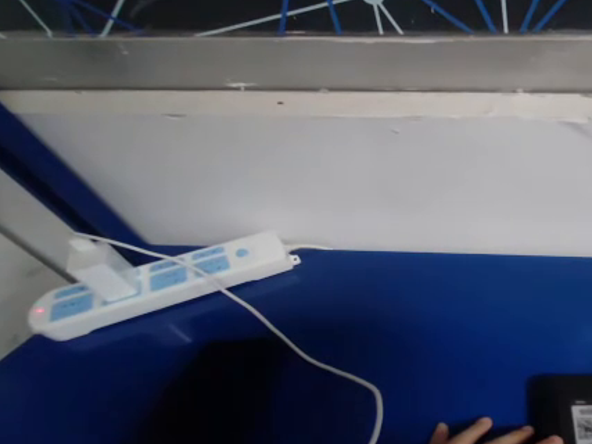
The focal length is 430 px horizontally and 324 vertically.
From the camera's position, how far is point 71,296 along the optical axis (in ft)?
2.045

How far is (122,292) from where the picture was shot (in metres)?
0.582

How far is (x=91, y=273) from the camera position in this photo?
0.567 metres

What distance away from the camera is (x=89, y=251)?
57.2 centimetres

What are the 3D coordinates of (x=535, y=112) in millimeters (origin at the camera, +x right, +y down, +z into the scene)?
(202, -134, 349)

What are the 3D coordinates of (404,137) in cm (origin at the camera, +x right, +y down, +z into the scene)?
(9.7, -10.8, 42.1)

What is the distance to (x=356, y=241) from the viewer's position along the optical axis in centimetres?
56.0

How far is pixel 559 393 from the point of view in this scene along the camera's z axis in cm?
30.1

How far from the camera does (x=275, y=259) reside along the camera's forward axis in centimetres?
58.2

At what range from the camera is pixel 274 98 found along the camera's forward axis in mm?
509

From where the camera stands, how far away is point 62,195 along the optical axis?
26.63 inches
